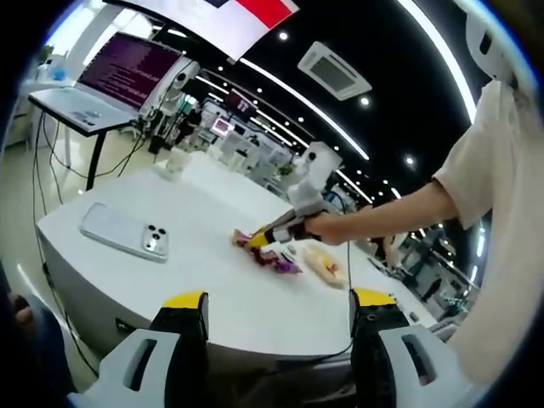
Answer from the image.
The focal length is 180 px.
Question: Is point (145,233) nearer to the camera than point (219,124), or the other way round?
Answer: Point (145,233).

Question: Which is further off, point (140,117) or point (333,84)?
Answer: Point (140,117).

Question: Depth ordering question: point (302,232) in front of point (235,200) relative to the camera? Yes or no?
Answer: Yes.

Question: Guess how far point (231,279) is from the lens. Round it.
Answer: Approximately 29cm.

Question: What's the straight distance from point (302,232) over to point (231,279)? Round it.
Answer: Approximately 18cm.

